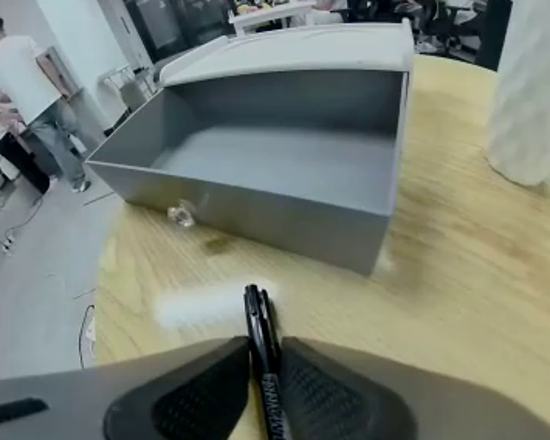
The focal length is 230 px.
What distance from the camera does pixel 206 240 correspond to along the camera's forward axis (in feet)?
0.52

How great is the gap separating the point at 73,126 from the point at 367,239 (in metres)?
2.33

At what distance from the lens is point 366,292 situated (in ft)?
0.38

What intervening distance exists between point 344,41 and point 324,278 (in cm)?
20.6

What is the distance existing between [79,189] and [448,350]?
8.217ft

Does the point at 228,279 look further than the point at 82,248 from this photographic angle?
No

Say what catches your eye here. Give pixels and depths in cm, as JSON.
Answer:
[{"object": "box", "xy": [275, 154], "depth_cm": 19.6}, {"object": "black pen", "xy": [267, 371], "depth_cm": 9.7}]

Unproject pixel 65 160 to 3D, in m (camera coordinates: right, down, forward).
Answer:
(-1.766, -0.510, 1.516)

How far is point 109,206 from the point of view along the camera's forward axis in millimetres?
1490

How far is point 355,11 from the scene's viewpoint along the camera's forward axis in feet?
5.42

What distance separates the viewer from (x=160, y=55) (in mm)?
3774

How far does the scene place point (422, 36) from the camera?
7.094 ft

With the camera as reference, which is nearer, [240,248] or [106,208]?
[240,248]

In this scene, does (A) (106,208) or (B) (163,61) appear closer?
(A) (106,208)

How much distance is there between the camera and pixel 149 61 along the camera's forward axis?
379.2cm

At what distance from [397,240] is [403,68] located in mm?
113

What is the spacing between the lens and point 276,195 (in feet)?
0.32

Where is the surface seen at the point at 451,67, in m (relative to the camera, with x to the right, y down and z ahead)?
(0.281, -0.240, 0.277)
